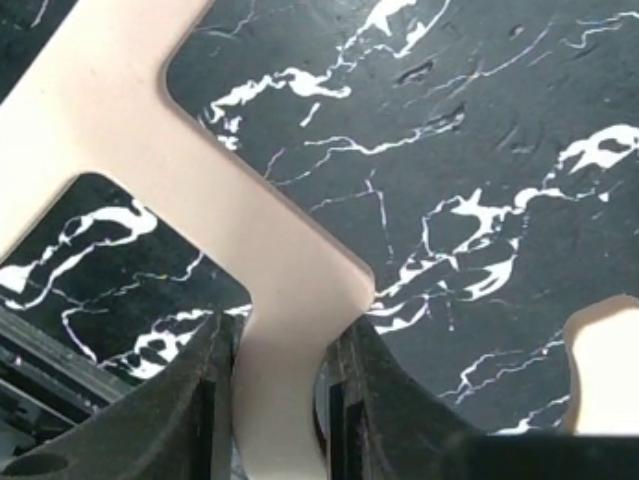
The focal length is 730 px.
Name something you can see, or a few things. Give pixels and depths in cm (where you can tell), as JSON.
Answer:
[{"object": "tan hanger", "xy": [106, 108]}, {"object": "table", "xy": [623, 71], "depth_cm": 23.3}]

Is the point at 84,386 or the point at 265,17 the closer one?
the point at 265,17

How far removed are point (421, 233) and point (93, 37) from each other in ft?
0.651

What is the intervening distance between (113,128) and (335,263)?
4.1cm

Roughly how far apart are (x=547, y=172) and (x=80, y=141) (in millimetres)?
192

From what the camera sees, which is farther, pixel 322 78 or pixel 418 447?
pixel 322 78

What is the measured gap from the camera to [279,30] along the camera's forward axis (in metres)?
0.236

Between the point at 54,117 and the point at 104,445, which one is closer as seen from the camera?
the point at 104,445

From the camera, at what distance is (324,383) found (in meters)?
0.129

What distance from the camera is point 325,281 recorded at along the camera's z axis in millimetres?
122

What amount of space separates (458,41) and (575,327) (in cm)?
12.8

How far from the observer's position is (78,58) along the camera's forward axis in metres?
0.109

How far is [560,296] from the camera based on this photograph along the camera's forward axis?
0.306 metres

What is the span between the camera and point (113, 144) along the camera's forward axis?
11.4 centimetres

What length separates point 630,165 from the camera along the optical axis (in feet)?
0.844

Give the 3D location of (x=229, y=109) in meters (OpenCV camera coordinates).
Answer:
(-0.032, -0.046, 0.258)

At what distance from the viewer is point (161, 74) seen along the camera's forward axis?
111mm

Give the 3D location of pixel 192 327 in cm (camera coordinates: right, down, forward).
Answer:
(-6.0, 4.2, 34.5)
